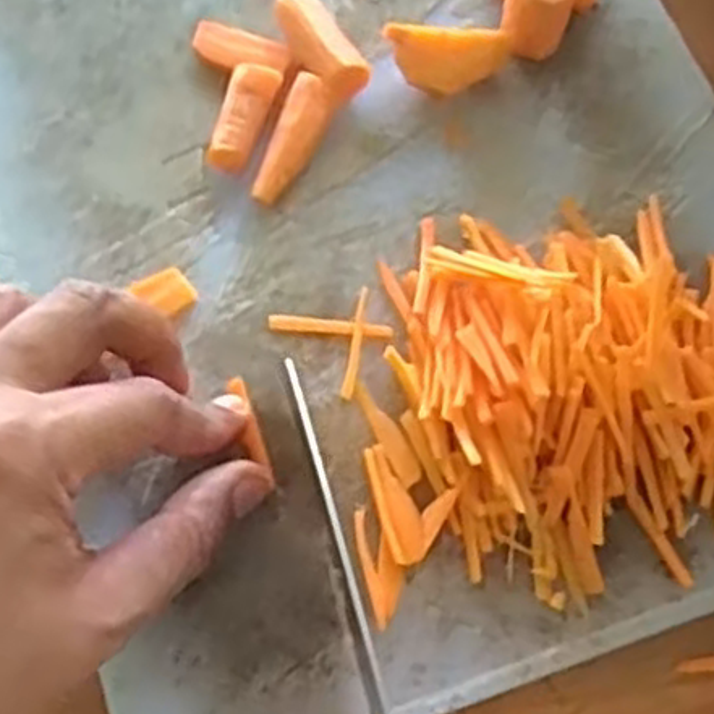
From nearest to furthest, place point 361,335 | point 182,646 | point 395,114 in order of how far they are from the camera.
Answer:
point 182,646 < point 361,335 < point 395,114

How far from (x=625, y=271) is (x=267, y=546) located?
140 millimetres

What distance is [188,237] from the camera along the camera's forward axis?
1.170 ft

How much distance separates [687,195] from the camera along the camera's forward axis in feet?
1.18

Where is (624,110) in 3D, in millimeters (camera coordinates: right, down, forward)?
(93, -85, 376)

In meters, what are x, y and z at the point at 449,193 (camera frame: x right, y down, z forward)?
(0.031, -0.055, 0.363)

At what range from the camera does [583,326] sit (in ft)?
1.05

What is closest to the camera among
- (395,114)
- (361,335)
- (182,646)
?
(182,646)

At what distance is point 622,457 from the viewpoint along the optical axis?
0.32m

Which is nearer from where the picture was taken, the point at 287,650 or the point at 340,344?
the point at 287,650

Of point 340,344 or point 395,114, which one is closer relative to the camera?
point 340,344

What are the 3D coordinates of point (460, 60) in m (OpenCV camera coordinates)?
(0.035, -0.100, 0.367)

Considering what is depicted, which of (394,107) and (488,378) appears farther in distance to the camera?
(394,107)

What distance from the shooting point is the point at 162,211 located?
36.1 cm

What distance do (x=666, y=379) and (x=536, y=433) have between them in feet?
0.14

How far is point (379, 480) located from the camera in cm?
31.9

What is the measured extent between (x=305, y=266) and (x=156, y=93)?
86mm

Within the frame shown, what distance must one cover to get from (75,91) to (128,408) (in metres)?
0.15

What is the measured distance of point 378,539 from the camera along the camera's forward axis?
12.28 inches

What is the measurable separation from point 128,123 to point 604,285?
0.559 feet

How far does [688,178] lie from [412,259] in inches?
3.91

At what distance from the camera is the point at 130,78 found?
1.260 ft

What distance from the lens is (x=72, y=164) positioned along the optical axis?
36.7 centimetres
